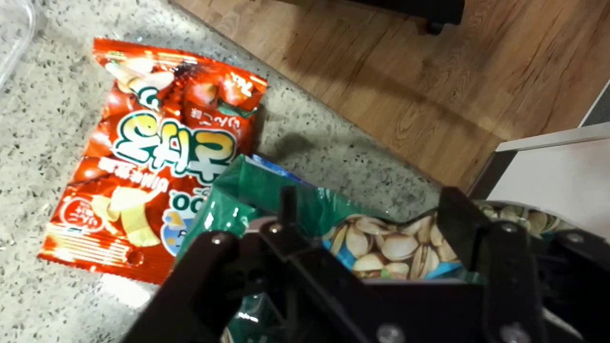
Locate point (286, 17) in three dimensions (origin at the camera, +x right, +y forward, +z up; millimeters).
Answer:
(-62, 1062, 469)

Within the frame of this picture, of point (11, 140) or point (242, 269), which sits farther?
point (11, 140)

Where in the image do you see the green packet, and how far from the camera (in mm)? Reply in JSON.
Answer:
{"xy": [396, 245], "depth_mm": 172}

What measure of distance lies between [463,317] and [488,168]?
3.614 feet

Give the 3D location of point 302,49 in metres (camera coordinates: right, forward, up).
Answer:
(-0.014, 1.061, 0.373)

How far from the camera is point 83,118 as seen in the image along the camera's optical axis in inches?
8.80

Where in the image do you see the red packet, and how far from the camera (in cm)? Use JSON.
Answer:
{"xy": [142, 157], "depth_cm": 20.8}

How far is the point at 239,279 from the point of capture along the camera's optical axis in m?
0.11

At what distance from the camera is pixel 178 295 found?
8.9 cm

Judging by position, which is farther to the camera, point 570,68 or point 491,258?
point 570,68

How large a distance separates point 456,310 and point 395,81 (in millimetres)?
1064

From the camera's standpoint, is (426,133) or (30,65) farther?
(426,133)

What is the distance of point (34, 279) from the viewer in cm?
21.8

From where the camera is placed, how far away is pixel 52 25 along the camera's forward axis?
227mm

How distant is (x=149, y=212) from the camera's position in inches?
8.16

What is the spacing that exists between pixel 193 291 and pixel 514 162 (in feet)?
3.67

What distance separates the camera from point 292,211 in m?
0.14

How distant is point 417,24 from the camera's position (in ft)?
3.56

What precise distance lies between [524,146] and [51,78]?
109.0 centimetres
